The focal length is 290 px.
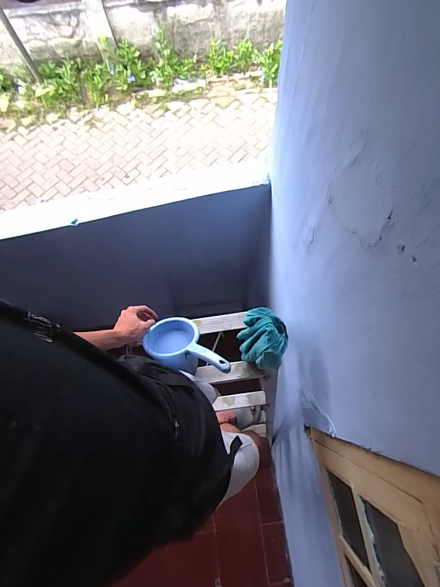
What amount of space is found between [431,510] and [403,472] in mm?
64

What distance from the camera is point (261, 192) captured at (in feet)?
3.351

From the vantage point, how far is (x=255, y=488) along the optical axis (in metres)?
2.130

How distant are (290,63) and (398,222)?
1.828 ft

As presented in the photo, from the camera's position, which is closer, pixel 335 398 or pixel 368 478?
pixel 368 478

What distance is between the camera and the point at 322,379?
787 millimetres

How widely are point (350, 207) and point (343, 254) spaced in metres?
0.084

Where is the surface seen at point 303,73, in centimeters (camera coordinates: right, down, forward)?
(18.1, -47.8, 62.8)

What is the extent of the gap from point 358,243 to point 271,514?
2282 mm

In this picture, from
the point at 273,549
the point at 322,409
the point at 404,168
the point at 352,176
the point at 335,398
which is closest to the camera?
the point at 404,168

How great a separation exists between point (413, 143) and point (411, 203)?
0.209 ft

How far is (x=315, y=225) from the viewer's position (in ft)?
2.141

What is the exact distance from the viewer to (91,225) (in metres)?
1.145

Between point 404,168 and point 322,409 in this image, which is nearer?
point 404,168

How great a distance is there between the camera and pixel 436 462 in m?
0.343

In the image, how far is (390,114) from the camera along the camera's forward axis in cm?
35.8

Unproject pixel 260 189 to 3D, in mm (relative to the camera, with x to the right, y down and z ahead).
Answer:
(144, -366, 1020)

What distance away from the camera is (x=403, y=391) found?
15.48 inches

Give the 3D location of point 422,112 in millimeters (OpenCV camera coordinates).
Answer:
(216, -193, 308)

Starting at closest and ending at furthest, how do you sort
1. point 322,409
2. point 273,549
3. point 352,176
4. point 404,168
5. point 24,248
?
point 404,168 → point 352,176 → point 322,409 → point 24,248 → point 273,549

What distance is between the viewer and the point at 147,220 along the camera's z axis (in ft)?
3.705

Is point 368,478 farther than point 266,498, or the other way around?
point 266,498

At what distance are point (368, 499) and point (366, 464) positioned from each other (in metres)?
0.081
